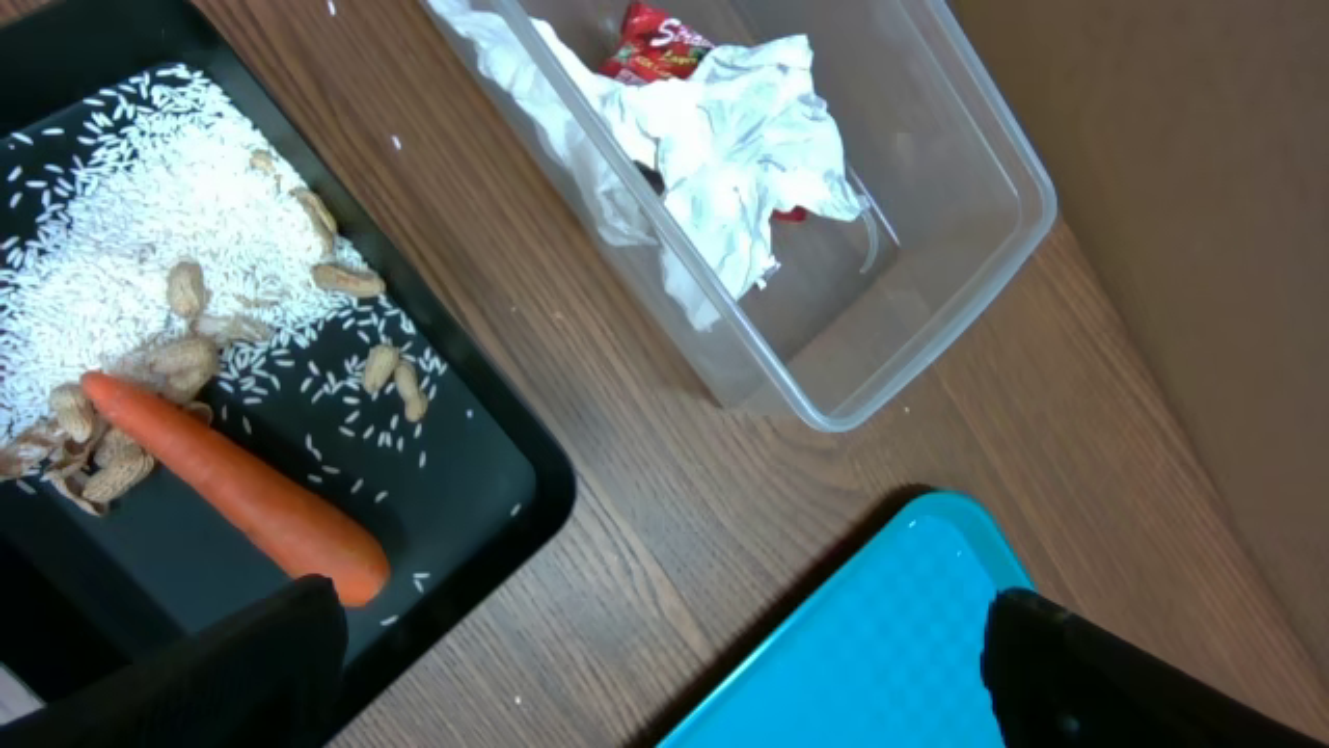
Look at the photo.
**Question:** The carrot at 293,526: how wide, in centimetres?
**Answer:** 2.4 cm.

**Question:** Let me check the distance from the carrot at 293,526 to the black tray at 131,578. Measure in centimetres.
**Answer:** 6.9 cm.

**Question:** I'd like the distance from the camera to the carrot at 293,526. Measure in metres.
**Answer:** 0.263 m.

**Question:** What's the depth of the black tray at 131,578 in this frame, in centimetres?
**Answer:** 26.5 cm.

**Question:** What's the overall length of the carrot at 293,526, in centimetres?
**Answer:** 13.2 cm.

